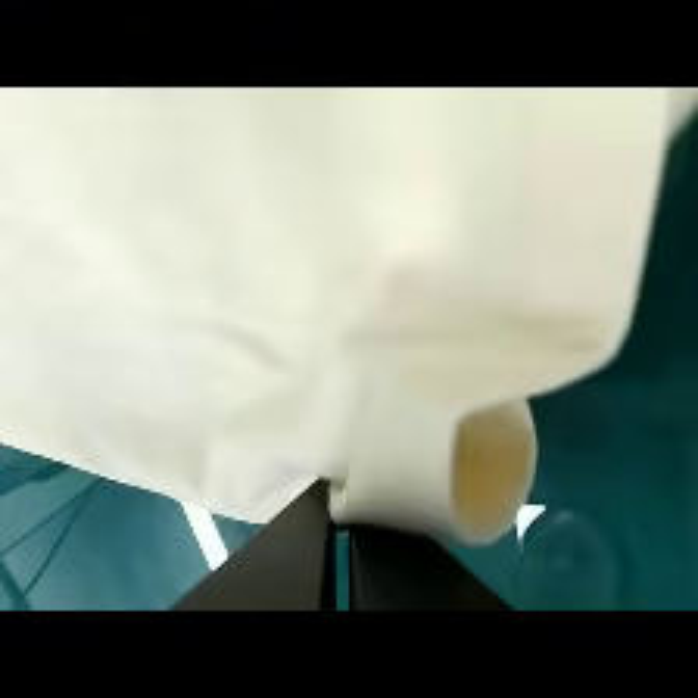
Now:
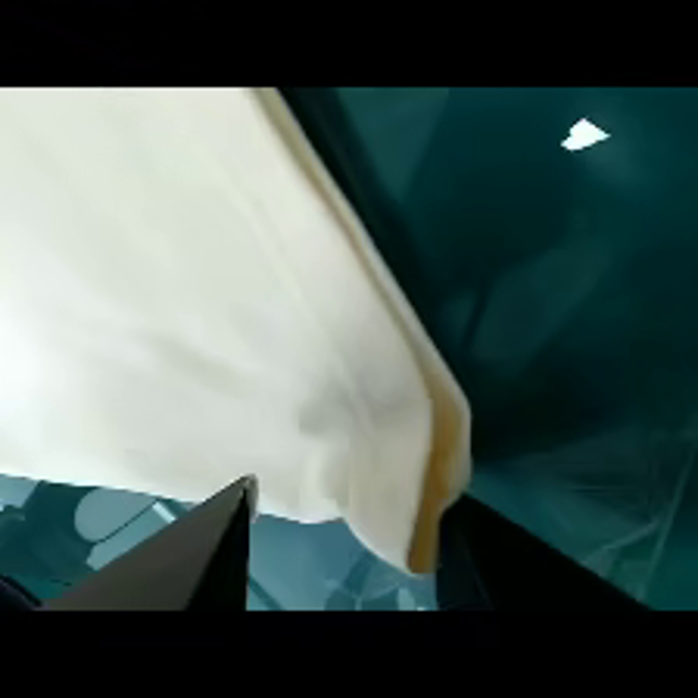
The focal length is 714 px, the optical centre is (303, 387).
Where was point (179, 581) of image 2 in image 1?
on the gripper
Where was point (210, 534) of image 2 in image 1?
on the gripper
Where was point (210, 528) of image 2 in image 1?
on the gripper
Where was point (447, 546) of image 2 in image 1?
on the gripper
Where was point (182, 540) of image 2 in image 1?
on the gripper
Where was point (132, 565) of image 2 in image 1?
on the gripper
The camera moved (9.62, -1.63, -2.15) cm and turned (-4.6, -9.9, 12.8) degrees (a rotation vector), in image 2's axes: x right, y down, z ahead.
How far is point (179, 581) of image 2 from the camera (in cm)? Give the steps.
Same point in image 1: it moves with the camera, so can't triangulate
Depth ≈ 11.5 cm
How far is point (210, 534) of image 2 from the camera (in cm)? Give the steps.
Same point in image 1: it moves with the camera, so can't triangulate
Depth ≈ 13.2 cm
